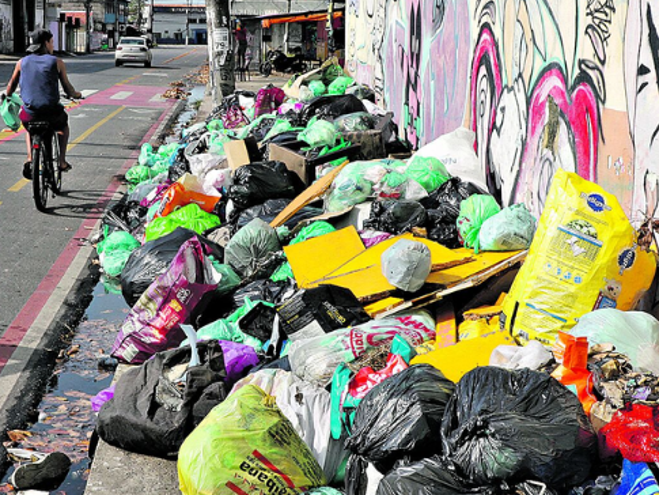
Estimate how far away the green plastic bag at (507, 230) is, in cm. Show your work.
Edges: (480, 227), (536, 227)
True span ~ 29.0 cm
Apparent span = 536 - 480 = 56 px
Focal length ~ 1090 px
Distance from the camera = focal length * true span / apparent span = 1090 * 29.0 / 56 = 564.5 cm
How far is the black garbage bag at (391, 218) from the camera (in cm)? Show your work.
Edges: (364, 222), (426, 224)
True span ~ 37.8 cm
Apparent span = sqrt((426 - 364)**2 + (224 - 222)**2) = 62 px
Distance from the camera = focal length * true span / apparent span = 1090 * 37.8 / 62 = 664.5 cm
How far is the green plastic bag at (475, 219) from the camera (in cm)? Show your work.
Edges: (491, 195), (462, 244)
True span ~ 33.2 cm
Apparent span = sqrt((491 - 462)**2 + (244 - 195)**2) = 57 px
Distance from the camera = focal length * true span / apparent span = 1090 * 33.2 / 57 = 634.9 cm
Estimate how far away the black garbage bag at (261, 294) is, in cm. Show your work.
Edges: (233, 294), (297, 290)
True span ~ 36.3 cm
Apparent span = sqrt((297 - 233)**2 + (294 - 290)**2) = 64 px
Distance from the camera = focal length * true span / apparent span = 1090 * 36.3 / 64 = 618.2 cm
